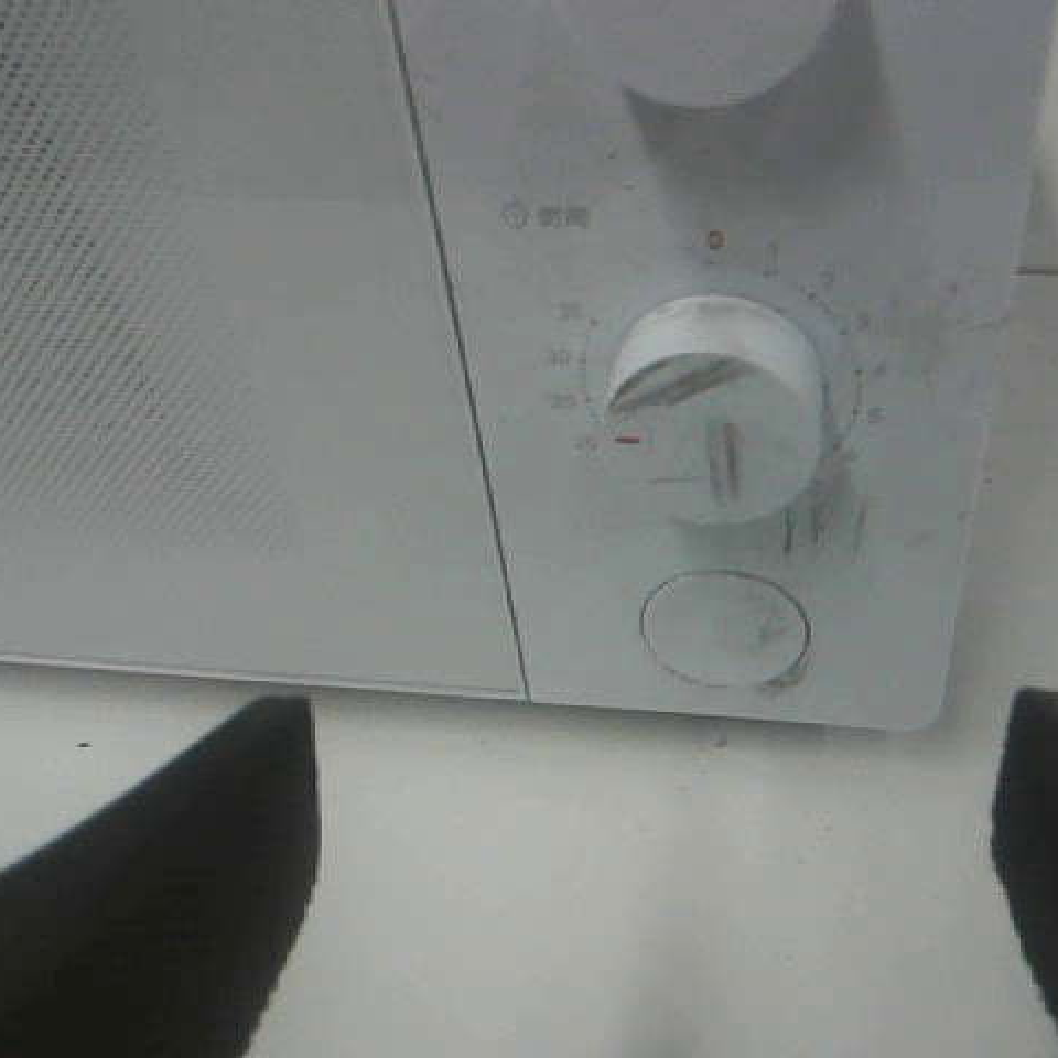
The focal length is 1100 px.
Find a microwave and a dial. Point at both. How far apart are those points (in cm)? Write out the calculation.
Microwave: at (527, 351), depth: about 19.5 cm
Dial: at (713, 406), depth: about 17.7 cm
Gap in the image plane: about 3.4 cm
Depth gap = 19.5 - 17.7 = 1.8 cm
Total distance = sqrt(gap in the image plane^2 + depth gap^2) = sqrt(3.4^2 + 1.8^2) = 3.8 cm
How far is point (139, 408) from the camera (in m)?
0.218
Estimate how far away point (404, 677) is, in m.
0.259
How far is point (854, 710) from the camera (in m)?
0.244
